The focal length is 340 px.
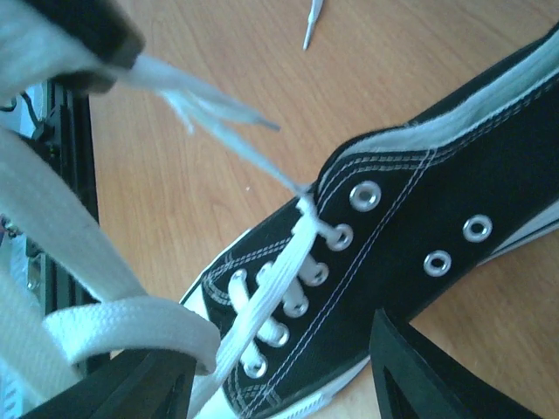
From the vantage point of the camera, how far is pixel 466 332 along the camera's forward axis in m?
0.14

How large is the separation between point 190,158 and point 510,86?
215 mm

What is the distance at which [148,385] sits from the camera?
6.3 centimetres

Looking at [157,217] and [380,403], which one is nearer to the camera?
[380,403]

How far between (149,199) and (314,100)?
0.16 meters

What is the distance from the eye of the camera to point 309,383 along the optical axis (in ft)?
0.44

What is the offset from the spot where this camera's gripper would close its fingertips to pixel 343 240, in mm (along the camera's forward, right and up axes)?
(31, 22, 22)

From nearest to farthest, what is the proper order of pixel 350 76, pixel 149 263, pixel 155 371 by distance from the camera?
pixel 155 371 → pixel 350 76 → pixel 149 263

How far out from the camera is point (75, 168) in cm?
35.7

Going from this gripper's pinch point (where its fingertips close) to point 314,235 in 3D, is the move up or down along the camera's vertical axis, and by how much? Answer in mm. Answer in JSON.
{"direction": "up", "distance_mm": 25}

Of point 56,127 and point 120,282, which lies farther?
point 56,127

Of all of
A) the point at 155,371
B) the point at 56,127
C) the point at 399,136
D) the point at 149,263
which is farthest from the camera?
the point at 56,127

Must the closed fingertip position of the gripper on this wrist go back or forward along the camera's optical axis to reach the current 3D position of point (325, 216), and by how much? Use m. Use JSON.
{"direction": "forward", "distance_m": 0.029}

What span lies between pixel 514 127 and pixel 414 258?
5.4cm

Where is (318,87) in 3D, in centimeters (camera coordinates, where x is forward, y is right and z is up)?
(22.0, 2.5, 7.8)

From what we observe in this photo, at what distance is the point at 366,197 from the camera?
4.76 inches

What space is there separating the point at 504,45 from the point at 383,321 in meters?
0.16

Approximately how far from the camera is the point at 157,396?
6.8 centimetres

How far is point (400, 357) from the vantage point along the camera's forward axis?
72mm

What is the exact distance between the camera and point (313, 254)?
129mm

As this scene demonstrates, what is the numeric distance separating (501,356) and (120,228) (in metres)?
0.28

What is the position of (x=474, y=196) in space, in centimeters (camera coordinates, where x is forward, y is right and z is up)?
(11.6, 6.6, 0.4)

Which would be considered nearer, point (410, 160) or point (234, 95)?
point (410, 160)

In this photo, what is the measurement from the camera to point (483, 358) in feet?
0.44

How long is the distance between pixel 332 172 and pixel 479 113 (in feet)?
0.17

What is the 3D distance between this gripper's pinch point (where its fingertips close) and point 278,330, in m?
0.04

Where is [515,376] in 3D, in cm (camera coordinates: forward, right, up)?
(12.8, 8.9, -6.3)
